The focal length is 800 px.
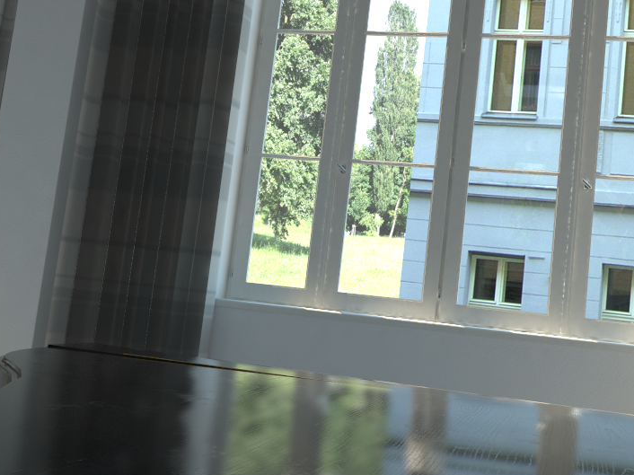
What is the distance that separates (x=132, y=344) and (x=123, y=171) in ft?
2.57

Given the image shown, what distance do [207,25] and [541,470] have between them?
10.8 feet

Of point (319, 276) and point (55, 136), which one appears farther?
point (55, 136)

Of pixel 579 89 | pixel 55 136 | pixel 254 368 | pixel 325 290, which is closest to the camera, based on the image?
pixel 254 368

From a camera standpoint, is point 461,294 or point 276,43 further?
point 276,43

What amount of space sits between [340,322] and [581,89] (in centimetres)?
144

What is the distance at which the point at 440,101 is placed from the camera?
11.5 feet

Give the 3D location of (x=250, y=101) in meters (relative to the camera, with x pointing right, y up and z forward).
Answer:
(-0.31, 0.65, 3.80)

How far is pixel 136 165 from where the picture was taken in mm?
3676

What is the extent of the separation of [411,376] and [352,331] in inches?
12.4

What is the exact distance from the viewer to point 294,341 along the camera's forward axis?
3.49m

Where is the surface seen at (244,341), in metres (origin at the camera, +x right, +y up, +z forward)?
(-0.32, -0.46, 3.56)

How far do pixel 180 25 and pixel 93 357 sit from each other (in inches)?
104

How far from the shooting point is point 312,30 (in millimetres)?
3729

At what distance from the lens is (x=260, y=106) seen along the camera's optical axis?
3764mm

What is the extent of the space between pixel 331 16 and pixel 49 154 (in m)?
1.47

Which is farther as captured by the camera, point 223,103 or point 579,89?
point 223,103

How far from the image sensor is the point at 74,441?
711 millimetres

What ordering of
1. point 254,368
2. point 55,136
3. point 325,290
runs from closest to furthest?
point 254,368
point 325,290
point 55,136

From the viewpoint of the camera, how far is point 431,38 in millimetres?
3558

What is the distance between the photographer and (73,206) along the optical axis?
12.5ft

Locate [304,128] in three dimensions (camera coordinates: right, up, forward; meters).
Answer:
(-0.06, 0.50, 3.69)

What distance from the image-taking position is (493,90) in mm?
3450
